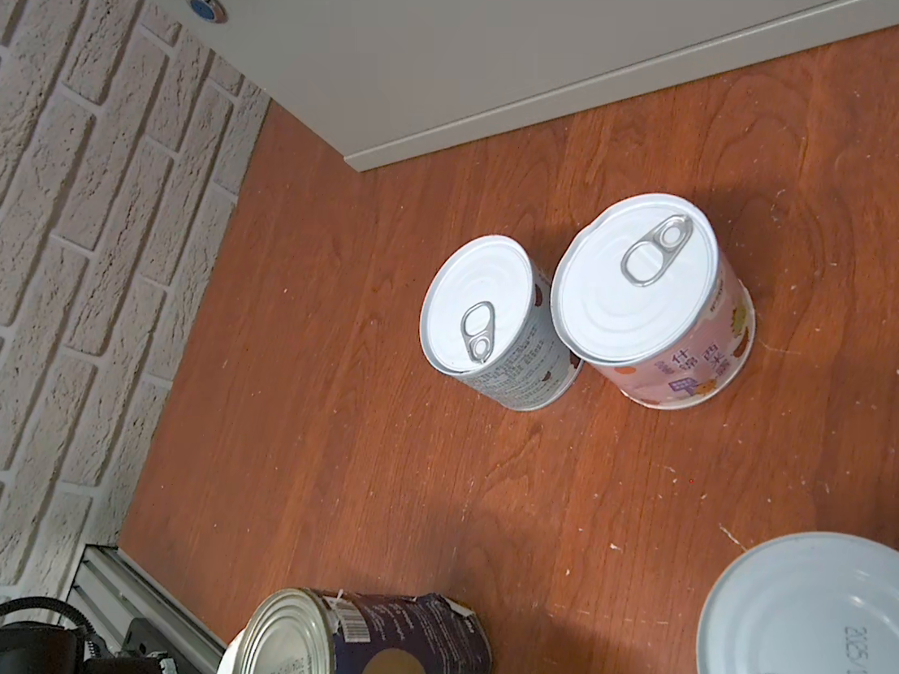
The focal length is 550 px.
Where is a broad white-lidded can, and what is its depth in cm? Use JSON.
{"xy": [654, 313], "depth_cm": 22.4}
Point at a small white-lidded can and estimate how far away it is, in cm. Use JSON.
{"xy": [487, 326], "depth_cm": 28.2}
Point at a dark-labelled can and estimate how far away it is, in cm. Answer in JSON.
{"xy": [335, 665], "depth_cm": 21.7}
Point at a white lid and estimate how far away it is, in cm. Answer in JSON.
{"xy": [823, 604], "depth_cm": 16.2}
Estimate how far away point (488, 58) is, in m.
0.351
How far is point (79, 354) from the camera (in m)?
0.669
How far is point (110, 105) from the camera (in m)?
0.671
